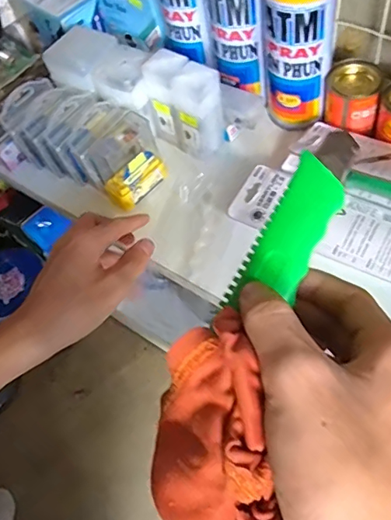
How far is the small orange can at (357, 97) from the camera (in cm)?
51.6
